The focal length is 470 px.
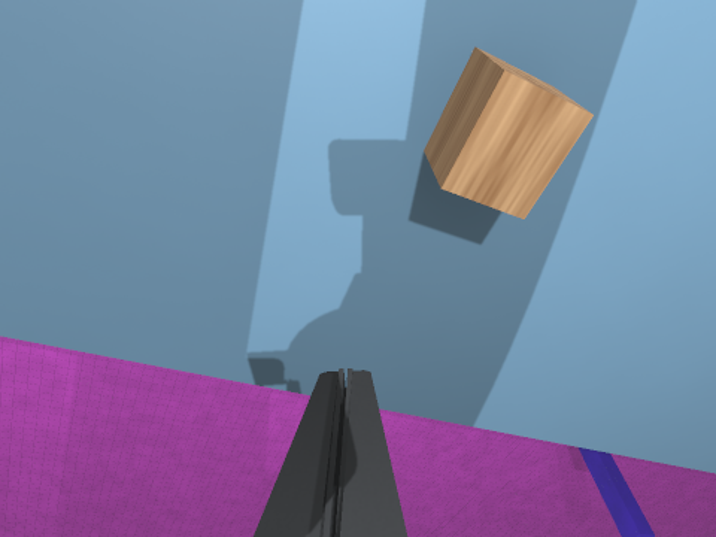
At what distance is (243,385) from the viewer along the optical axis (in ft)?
4.474

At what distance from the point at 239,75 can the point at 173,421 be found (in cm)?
143.8

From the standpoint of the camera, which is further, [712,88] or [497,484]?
[497,484]

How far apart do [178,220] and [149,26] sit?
0.081 m

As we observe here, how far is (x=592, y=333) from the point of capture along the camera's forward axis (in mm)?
288

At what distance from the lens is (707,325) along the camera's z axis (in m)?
0.292

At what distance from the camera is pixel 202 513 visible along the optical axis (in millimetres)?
1753

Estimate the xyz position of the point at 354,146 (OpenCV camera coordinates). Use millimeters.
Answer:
(-1, -54, 207)

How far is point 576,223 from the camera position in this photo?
0.237 metres

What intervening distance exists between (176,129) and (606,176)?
0.199 metres

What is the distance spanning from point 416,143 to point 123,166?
0.411 ft

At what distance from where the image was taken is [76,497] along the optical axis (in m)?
1.624

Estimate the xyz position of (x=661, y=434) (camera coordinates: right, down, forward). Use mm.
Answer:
(255, 139, 367)

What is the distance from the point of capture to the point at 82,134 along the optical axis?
0.199 m

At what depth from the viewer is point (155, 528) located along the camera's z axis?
5.859 feet

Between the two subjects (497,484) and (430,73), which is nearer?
(430,73)
